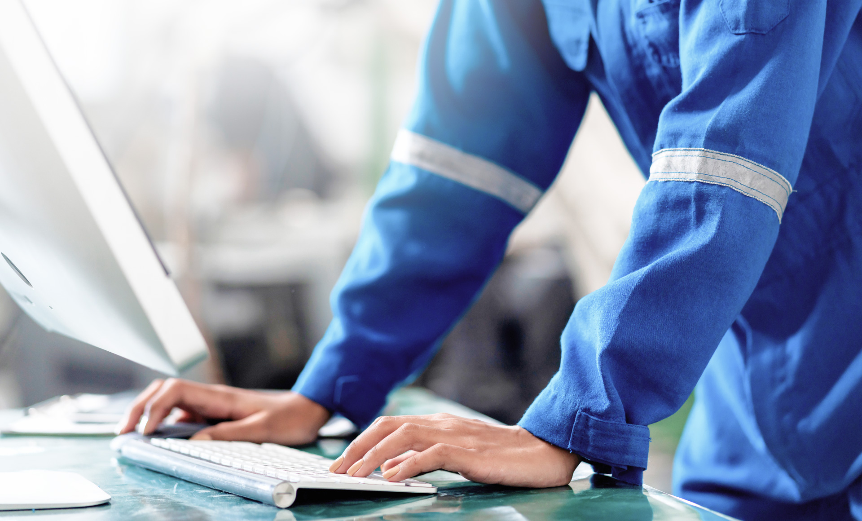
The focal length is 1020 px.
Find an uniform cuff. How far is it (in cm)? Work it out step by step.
Pixel: (594, 442)
Edge pixels: (525, 414), (646, 461)
Apparent size = √((646 - 525)² + (461 - 414)²) = 130 px
Actual size ≈ 9.8 cm
Distance from the camera = focal length · actual size / apparent size = 1020 · 9.8 / 130 = 76.9 cm
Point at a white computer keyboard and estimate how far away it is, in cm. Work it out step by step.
Pixel: (284, 464)
Edge pixels: (150, 441), (434, 490)
Apparent size = √((434 - 150)² + (490 - 441)²) = 288 px
Actual size ≈ 22.7 cm
Distance from the camera = focal length · actual size / apparent size = 1020 · 22.7 / 288 = 80.4 cm
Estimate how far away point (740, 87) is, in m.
0.790
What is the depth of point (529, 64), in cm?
113.6
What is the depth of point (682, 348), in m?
0.768
